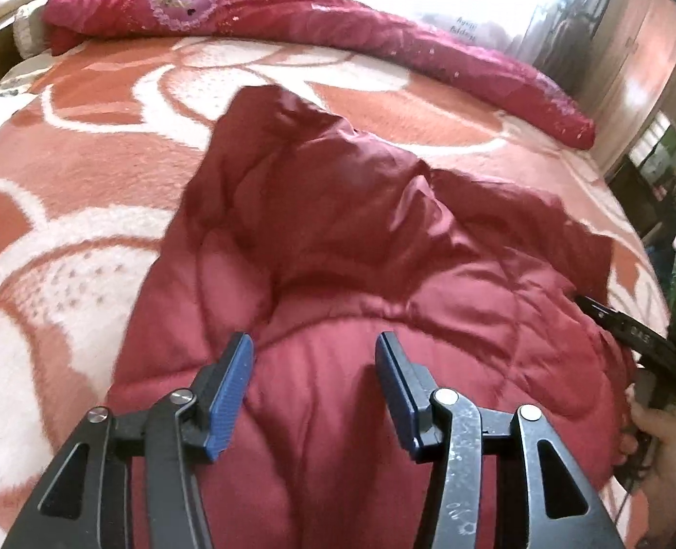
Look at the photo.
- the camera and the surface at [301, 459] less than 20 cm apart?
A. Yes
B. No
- A.
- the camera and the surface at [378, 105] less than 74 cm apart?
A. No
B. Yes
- B.
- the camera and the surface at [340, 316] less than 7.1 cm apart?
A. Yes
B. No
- B.
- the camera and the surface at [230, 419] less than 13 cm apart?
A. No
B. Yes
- B.
